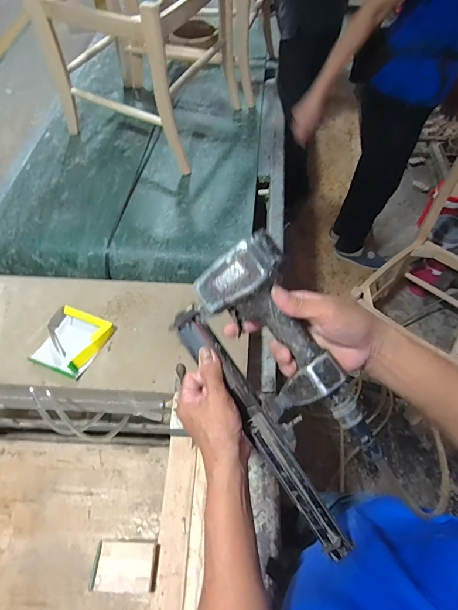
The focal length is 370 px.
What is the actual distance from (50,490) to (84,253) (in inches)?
26.06

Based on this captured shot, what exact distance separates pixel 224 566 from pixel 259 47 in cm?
185.4

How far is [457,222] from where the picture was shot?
1.64 metres

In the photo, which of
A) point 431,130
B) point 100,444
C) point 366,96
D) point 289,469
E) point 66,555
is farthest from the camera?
point 431,130

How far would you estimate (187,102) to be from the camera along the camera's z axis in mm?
1457

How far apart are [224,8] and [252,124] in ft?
1.16

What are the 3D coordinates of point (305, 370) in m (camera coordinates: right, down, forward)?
(0.084, 0.072, 0.405)

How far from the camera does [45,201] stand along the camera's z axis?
1.17 meters

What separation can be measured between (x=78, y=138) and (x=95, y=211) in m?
0.38

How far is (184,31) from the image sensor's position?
1541 millimetres

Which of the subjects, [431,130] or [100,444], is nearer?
[100,444]

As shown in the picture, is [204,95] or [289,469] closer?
[289,469]

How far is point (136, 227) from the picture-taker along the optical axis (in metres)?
1.10

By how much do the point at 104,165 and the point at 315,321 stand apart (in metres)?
1.10

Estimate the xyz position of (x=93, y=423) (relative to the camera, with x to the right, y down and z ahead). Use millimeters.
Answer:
(-365, 319, 993)

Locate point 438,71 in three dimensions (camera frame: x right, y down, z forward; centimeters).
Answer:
(62.6, -69.6, 110.1)

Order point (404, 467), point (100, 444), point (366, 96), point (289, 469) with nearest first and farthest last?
1. point (289, 469)
2. point (100, 444)
3. point (366, 96)
4. point (404, 467)

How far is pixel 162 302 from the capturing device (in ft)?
2.79

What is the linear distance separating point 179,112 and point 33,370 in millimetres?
1078

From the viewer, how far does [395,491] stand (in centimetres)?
137.1

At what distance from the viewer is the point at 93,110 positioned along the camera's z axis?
54.94 inches

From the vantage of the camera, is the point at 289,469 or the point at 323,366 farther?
the point at 289,469

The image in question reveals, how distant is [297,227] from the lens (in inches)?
76.48
